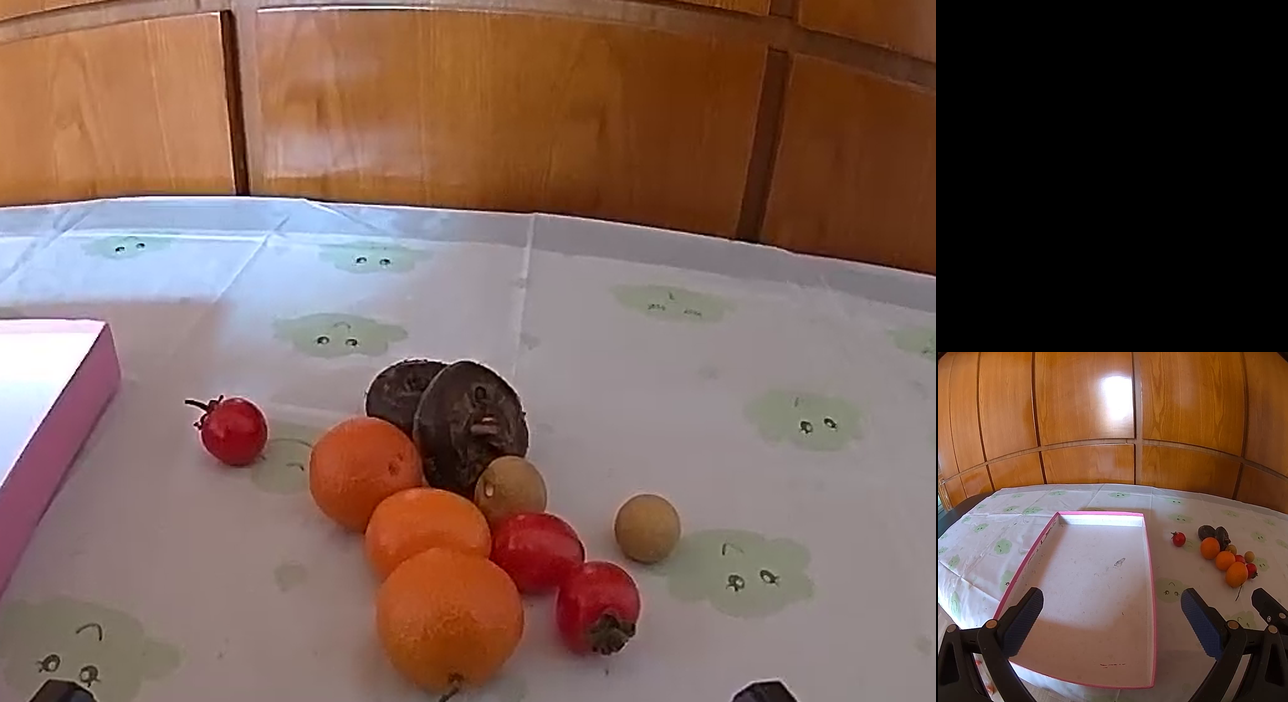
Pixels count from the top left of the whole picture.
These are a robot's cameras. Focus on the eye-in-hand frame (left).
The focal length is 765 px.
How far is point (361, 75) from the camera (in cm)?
49.4
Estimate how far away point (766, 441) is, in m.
0.321
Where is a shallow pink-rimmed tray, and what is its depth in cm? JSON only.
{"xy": [20, 501], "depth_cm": 24.8}
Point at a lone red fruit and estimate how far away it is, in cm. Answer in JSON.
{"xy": [232, 429], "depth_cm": 29.3}
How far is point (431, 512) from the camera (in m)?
0.240
